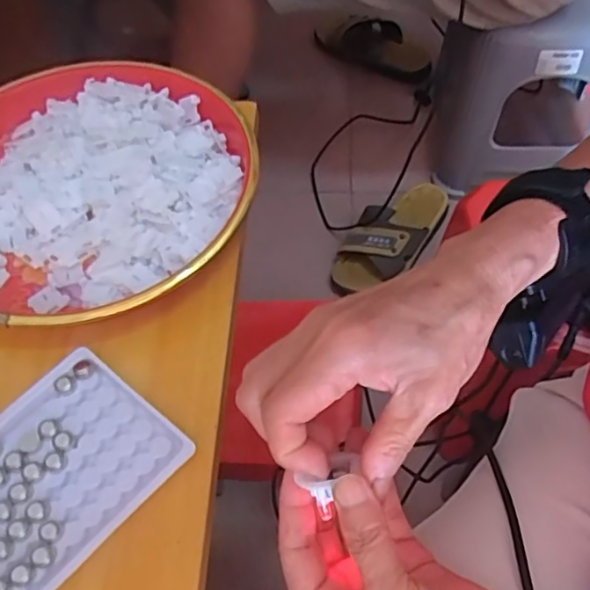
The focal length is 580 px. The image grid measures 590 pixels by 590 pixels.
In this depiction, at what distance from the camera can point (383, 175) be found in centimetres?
107.5

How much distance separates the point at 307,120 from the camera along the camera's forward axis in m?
1.252

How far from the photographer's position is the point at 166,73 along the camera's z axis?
44.6 centimetres

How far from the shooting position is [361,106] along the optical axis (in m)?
1.263

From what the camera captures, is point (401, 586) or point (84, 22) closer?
point (401, 586)

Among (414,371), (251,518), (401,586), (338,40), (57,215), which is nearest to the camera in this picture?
(401,586)

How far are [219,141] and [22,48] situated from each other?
66.6 centimetres

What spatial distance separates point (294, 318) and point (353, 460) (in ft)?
1.966

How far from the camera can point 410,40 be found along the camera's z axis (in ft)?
4.001

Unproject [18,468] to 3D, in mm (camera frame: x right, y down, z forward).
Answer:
(-142, 92, 310)

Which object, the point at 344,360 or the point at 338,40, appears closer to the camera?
the point at 344,360

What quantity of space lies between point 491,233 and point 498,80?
71.4 centimetres

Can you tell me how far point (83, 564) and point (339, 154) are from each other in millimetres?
913

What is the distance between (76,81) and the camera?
1.497 feet

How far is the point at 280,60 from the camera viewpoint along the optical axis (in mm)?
1258

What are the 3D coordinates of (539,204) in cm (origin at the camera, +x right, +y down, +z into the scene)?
(11.9, -4.2, 27.4)

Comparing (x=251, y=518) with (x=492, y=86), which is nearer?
(x=251, y=518)

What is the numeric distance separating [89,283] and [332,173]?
0.762m

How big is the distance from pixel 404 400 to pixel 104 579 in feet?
0.561

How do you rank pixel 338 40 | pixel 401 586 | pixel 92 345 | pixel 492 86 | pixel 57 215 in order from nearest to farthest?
pixel 401 586 < pixel 92 345 < pixel 57 215 < pixel 492 86 < pixel 338 40

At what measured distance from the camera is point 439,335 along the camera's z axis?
23.3 cm

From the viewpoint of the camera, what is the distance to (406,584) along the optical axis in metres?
0.212

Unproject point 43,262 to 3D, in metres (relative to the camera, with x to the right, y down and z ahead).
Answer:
(-0.155, -0.018, 0.387)
